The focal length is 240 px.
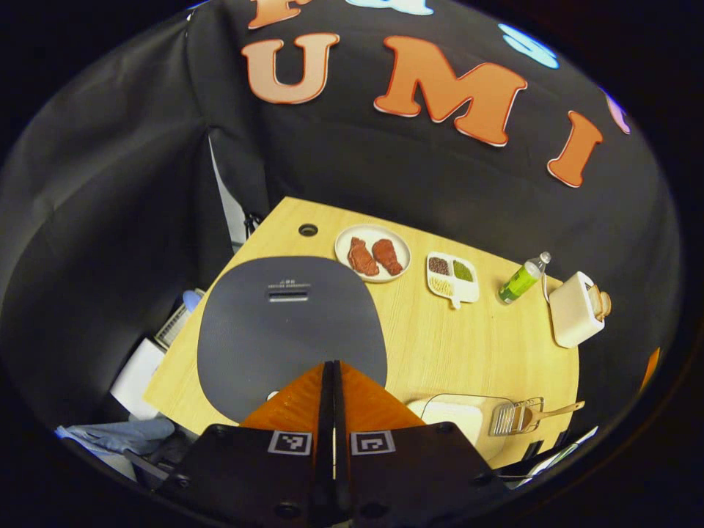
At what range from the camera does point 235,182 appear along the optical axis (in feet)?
2.892

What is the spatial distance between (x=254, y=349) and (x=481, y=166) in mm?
709

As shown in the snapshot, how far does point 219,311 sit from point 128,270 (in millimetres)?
634

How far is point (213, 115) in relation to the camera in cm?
57.9

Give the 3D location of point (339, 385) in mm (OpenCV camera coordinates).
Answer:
(-5, 76, 113)

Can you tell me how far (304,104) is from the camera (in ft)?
1.681

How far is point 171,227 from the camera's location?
69.6cm

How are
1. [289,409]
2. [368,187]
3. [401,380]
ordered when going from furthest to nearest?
[368,187] > [401,380] > [289,409]

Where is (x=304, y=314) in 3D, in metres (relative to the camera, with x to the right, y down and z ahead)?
(-0.057, 0.070, 0.276)

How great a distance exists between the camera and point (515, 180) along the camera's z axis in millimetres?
521

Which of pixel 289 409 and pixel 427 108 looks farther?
pixel 427 108

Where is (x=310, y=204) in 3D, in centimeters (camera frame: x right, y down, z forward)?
(-14.2, -23.5, 78.5)

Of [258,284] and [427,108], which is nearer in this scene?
[258,284]

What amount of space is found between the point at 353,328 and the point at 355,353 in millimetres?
35

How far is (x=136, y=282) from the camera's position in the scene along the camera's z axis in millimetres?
575

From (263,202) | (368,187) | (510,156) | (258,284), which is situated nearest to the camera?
(258,284)

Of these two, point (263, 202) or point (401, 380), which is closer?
point (401, 380)

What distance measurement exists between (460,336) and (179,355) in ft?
2.147

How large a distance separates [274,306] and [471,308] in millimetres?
521

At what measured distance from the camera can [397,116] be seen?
486mm

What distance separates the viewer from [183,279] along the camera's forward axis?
90.4 cm

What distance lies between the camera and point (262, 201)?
1021mm

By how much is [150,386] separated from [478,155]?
102.6 cm
